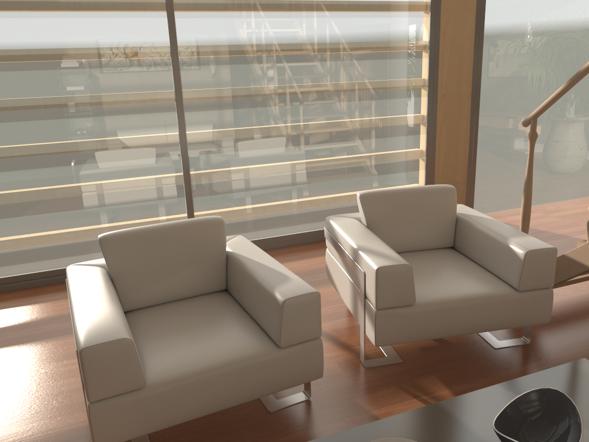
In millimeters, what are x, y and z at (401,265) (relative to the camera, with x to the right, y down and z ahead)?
(465, 193, 2213)

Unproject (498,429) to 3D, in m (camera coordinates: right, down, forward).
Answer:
(0.59, 0.61, 1.49)

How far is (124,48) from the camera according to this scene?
3485 millimetres

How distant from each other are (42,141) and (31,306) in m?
1.10

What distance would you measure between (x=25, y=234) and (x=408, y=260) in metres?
2.62

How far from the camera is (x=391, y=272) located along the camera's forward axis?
2209mm

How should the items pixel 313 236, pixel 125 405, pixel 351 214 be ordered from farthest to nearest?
1. pixel 313 236
2. pixel 351 214
3. pixel 125 405

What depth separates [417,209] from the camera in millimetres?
2864

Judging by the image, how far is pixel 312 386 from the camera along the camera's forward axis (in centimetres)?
236

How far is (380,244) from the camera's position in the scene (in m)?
2.47

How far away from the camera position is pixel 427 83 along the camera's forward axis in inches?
172

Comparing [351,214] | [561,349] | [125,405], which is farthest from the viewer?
[351,214]

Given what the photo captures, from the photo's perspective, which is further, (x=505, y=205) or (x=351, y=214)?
(x=505, y=205)

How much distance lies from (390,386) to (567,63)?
4043mm

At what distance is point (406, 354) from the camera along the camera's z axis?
8.48 feet

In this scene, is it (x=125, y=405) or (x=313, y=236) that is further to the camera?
(x=313, y=236)

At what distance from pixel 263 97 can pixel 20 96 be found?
1.66 metres

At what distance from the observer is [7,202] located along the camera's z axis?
136 inches

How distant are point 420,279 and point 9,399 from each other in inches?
79.0

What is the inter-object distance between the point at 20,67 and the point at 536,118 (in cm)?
314

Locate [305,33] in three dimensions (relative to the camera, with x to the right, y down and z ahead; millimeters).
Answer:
(81, -1430, 3885)

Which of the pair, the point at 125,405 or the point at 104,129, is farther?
the point at 104,129

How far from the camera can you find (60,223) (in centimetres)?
362
